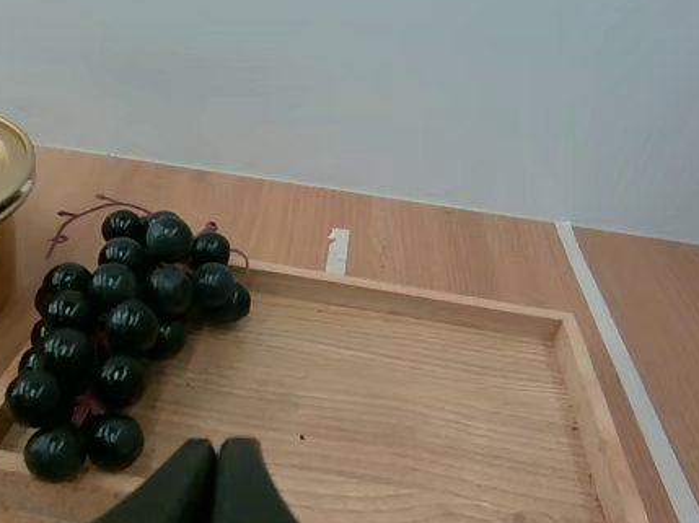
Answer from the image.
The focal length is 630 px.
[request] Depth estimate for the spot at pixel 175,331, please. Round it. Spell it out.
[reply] twenty-seven centimetres
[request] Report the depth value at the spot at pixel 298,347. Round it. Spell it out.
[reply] thirty-one centimetres
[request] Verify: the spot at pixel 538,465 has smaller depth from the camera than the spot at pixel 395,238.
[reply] yes
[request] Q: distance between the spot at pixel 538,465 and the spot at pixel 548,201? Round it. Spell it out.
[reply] twenty-five centimetres
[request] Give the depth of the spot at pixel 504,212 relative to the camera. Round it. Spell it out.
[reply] forty-nine centimetres
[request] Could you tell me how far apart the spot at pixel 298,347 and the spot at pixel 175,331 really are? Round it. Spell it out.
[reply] seven centimetres
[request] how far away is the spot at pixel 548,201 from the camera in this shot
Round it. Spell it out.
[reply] forty-eight centimetres
